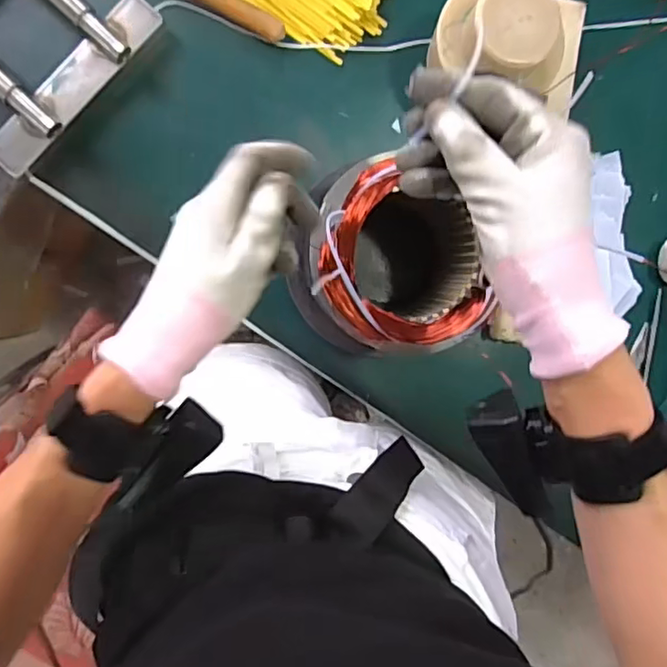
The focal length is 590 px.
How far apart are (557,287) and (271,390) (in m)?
0.374

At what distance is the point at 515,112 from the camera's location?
26.6cm

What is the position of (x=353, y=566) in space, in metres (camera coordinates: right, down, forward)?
(0.011, 0.126, 0.322)

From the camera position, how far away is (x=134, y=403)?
12.13 inches

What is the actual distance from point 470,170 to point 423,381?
1.132 ft

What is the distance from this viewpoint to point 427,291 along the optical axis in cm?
58.6

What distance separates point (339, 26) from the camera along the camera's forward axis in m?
0.555

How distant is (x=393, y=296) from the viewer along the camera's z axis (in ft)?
1.919

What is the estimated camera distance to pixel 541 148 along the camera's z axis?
26.7cm

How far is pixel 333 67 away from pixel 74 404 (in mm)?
423

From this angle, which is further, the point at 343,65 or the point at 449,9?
the point at 343,65

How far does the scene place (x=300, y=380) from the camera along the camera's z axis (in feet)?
2.095

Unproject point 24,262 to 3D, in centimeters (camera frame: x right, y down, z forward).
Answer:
(-48.8, -11.3, 93.8)

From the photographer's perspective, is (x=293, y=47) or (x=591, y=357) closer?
(x=591, y=357)

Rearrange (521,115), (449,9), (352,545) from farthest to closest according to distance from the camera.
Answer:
(449,9) > (352,545) > (521,115)

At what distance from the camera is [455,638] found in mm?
257

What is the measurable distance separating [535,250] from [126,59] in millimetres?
436

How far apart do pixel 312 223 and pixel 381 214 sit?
0.685ft

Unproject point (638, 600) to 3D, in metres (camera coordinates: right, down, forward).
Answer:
(0.154, 0.135, 0.297)

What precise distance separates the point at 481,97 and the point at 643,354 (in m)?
0.445

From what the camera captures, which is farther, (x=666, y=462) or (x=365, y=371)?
(x=365, y=371)

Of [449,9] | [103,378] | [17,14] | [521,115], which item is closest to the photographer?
[521,115]

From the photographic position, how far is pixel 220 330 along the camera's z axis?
311 mm
